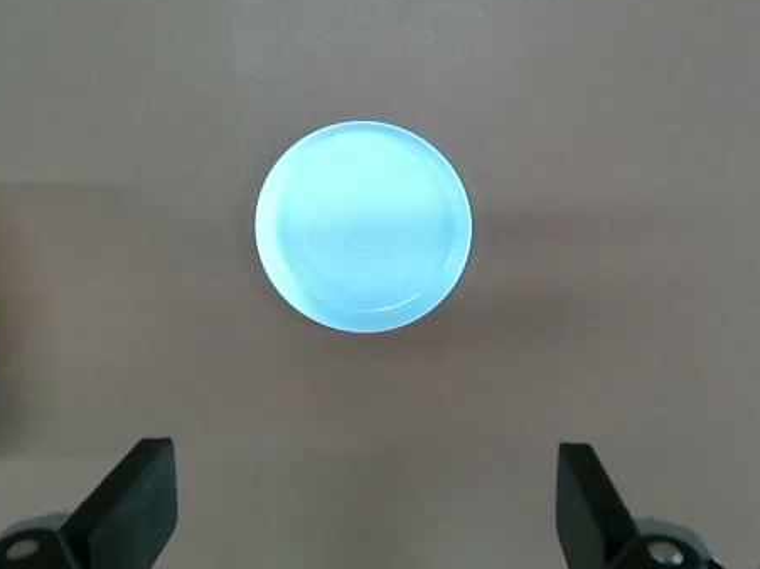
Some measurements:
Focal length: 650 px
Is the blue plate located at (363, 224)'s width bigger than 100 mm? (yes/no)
Yes.

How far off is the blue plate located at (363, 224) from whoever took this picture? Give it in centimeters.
57

